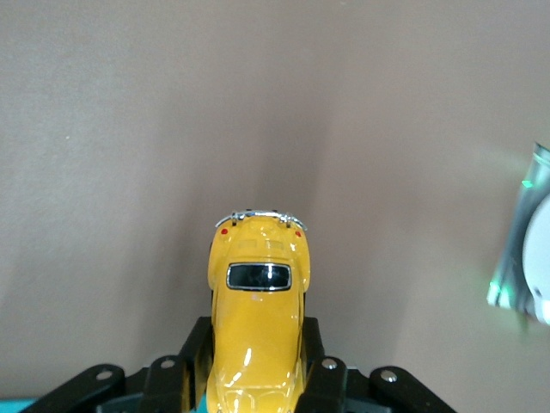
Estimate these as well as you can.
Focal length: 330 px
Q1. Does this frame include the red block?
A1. No.

Q2. I'm trying to tell which is farther from the camera, the point at column 186, row 150 or the point at column 409, row 54. Use a full sentence.
A2. Comparing the point at column 186, row 150 with the point at column 409, row 54, the object at greater depth is the point at column 409, row 54.

Q3. Can you see the car?
A3. Yes.

Q4. What's the distance to the point at column 212, row 348 from the camera position? Use a full sentence.
A4. Relative to the camera, the point at column 212, row 348 sits at a depth of 15.0 cm.

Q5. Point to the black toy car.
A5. The camera can't see the black toy car from here.

